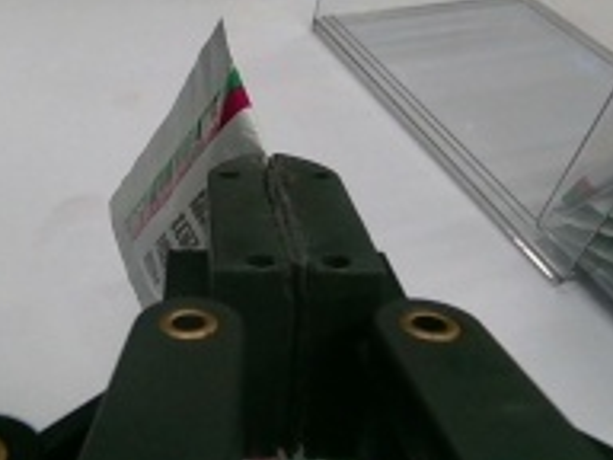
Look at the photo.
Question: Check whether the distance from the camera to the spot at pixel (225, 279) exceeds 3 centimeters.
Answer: Yes

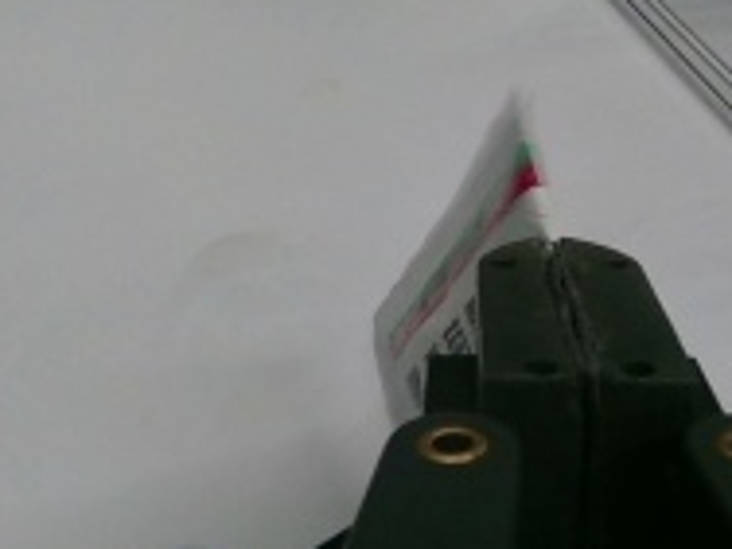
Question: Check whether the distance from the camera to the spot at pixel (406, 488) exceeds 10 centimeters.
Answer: No

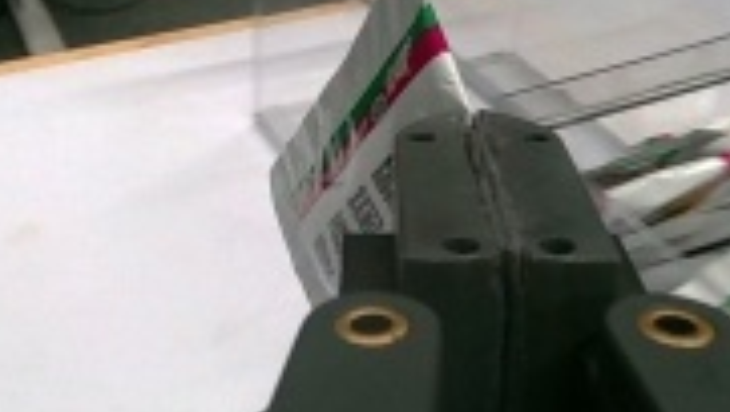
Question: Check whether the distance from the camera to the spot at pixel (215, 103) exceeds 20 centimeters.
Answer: Yes

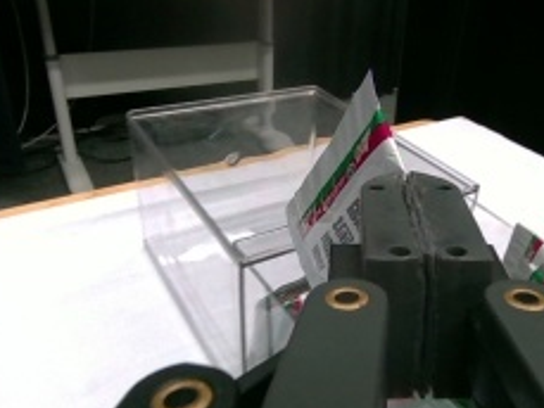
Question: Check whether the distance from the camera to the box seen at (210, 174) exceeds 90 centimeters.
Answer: No

